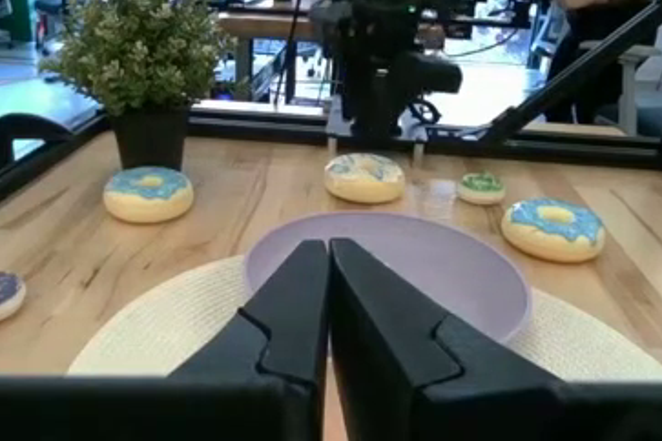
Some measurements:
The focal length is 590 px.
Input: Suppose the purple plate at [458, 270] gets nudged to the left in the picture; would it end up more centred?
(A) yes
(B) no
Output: A
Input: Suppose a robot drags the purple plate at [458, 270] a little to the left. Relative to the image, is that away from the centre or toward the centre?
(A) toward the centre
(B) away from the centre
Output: A
